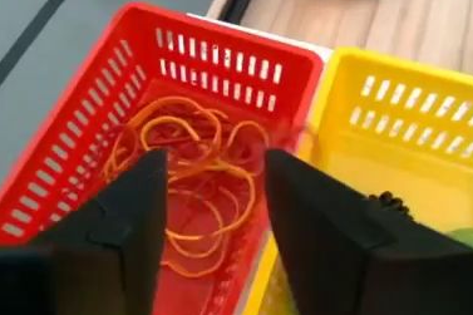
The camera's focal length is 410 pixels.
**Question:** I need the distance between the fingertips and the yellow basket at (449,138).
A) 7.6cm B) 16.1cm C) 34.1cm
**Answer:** B)

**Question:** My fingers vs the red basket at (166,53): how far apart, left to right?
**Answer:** 2.0cm left.

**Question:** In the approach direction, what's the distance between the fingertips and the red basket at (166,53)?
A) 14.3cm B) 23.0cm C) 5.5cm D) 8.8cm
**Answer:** A)

